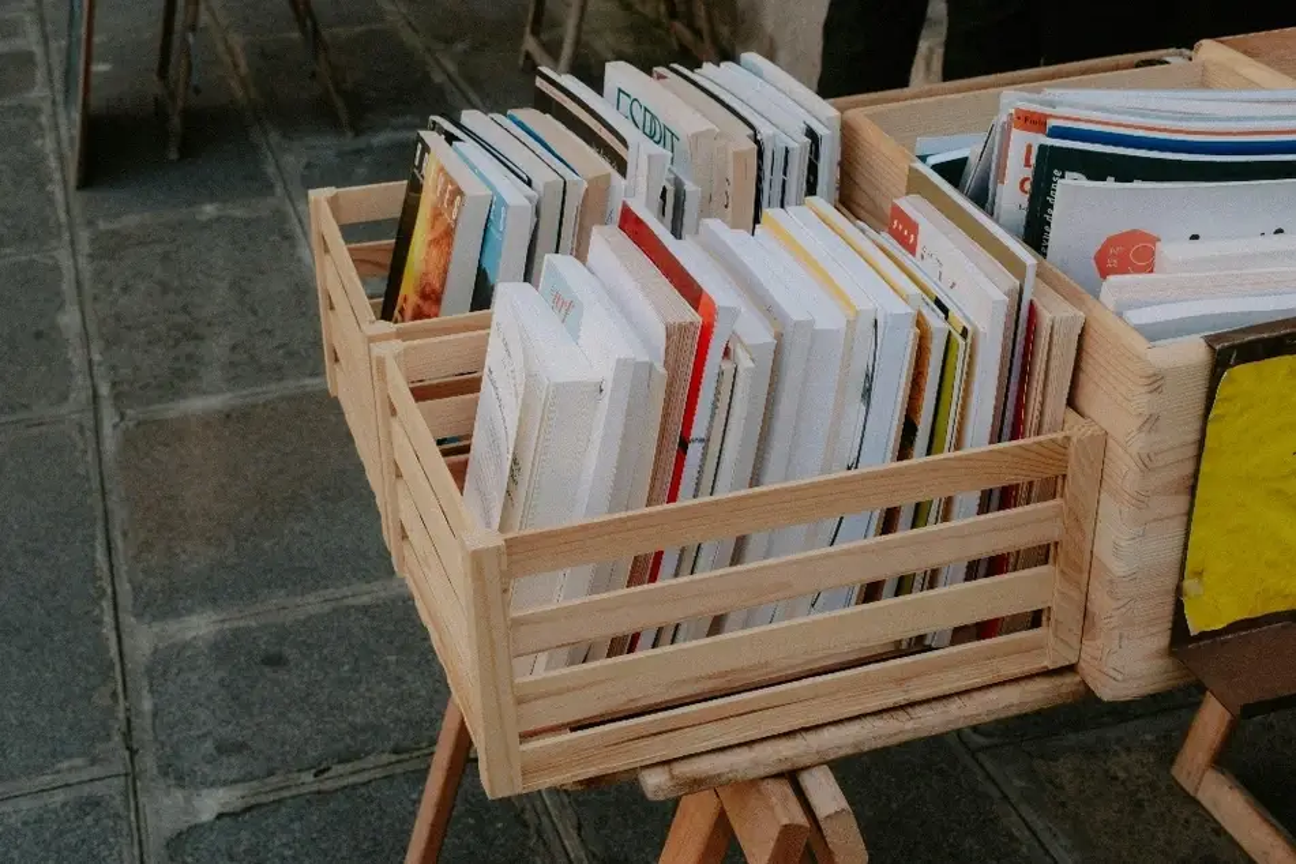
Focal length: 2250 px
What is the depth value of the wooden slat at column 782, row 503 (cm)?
123.5 cm.
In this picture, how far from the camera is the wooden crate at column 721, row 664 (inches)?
49.6 in.
